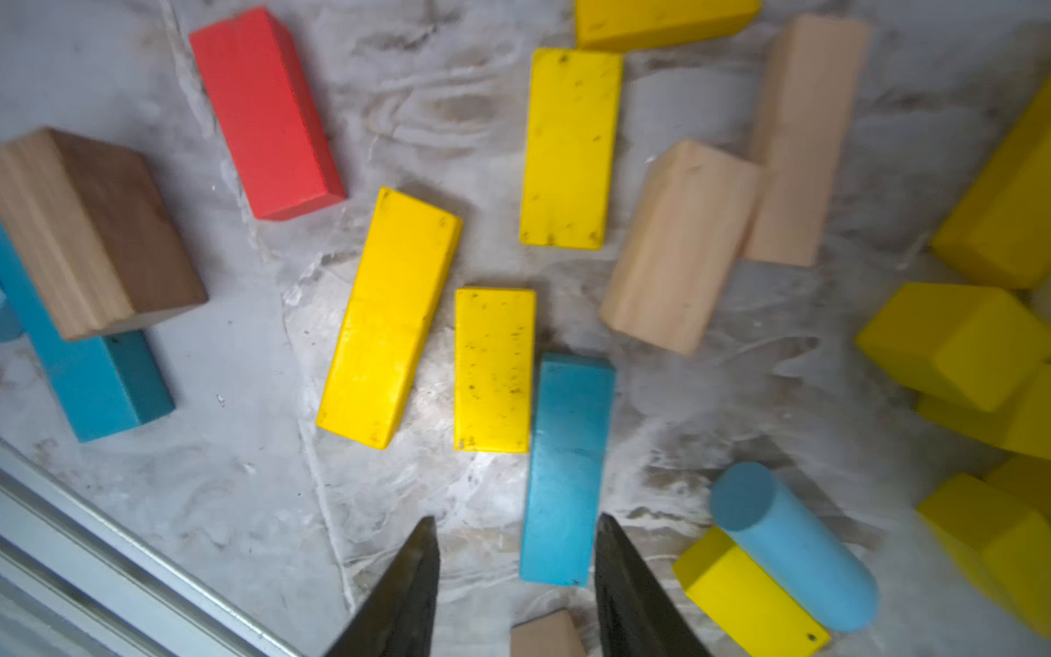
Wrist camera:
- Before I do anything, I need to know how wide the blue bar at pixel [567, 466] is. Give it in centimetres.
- 2.9 cm
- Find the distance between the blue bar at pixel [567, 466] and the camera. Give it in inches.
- 5.7 in
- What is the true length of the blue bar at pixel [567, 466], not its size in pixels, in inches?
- 3.6 in
